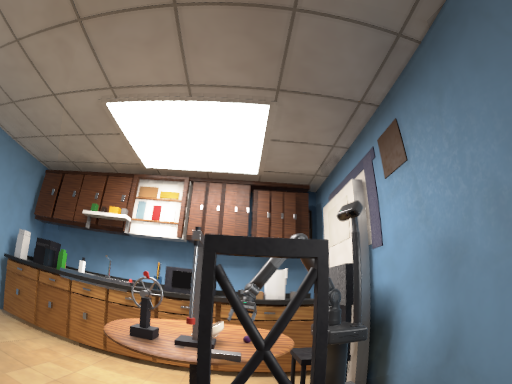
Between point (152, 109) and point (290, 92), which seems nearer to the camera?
point (290, 92)

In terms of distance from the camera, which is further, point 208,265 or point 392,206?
point 392,206

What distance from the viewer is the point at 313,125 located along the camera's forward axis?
250.8 centimetres

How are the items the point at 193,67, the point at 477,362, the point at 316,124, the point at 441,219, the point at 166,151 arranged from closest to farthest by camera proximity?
1. the point at 477,362
2. the point at 441,219
3. the point at 193,67
4. the point at 316,124
5. the point at 166,151

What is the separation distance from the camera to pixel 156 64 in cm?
177.7

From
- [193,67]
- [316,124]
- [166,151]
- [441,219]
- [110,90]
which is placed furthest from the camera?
[166,151]

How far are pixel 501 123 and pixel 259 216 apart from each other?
2962mm

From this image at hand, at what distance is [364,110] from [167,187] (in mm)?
2826

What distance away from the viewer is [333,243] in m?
2.784

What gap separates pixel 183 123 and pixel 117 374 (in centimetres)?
267.5

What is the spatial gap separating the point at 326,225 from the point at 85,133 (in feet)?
10.878

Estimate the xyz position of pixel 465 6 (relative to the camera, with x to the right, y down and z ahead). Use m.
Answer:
(1.252, -1.108, 0.839)

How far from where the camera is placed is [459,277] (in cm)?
103.7

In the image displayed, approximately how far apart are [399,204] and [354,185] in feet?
2.192

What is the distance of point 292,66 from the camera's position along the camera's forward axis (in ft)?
5.912

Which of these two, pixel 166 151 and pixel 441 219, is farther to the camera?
pixel 166 151

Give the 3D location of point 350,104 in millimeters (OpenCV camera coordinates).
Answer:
(881, -816, 2153)

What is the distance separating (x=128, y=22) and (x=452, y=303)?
2771 mm

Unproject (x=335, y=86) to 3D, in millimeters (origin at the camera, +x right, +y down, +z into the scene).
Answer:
(679, -901, 1962)

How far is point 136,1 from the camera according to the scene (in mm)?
1214

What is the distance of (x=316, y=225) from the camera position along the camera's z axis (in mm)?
3980

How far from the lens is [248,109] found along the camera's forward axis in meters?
2.286

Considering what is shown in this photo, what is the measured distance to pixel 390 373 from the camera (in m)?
1.429
